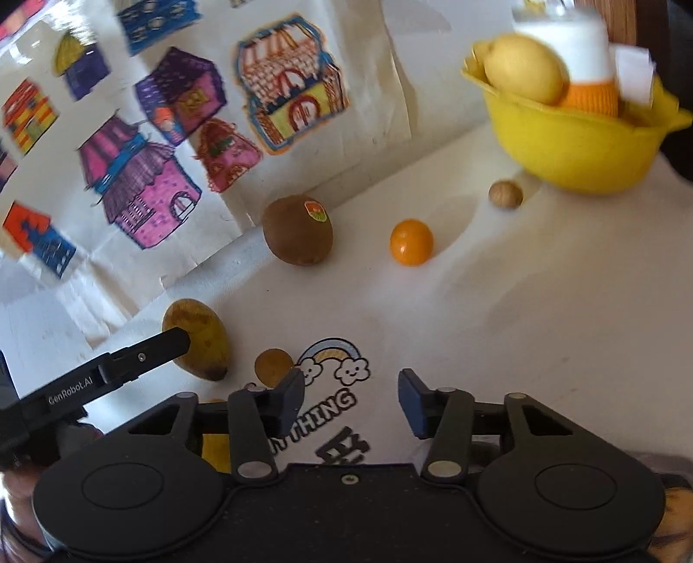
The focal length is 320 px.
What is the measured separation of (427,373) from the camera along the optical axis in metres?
0.20

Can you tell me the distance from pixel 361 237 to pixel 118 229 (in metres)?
0.21

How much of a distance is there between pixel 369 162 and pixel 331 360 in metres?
0.19

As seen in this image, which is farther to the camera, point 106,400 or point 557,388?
point 106,400

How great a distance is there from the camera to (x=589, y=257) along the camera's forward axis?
0.652ft

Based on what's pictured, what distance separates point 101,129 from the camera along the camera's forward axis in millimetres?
153

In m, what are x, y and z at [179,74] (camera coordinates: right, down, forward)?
(-0.119, -0.156, 0.161)

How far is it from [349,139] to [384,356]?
191 millimetres

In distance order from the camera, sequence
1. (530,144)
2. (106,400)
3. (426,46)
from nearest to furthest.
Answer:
(530,144) < (426,46) < (106,400)

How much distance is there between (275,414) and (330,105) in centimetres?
24.2

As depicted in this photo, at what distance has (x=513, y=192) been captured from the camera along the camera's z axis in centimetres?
23.4

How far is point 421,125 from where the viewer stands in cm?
29.3

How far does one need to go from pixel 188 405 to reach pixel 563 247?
0.849 feet

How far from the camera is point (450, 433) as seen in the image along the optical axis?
0.240ft

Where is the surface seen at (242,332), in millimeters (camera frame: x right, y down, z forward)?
(-90, 27, 259)

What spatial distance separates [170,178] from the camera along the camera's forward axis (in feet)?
0.69

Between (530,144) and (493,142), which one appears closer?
(530,144)

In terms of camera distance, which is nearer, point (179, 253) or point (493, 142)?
point (179, 253)

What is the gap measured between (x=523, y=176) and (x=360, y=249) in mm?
173

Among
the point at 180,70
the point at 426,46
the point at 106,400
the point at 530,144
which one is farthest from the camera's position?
the point at 106,400

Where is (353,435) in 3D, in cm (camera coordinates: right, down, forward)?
(0.2, 8.4, 18.9)

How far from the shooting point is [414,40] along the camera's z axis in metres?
0.22

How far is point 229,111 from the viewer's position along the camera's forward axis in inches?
7.93
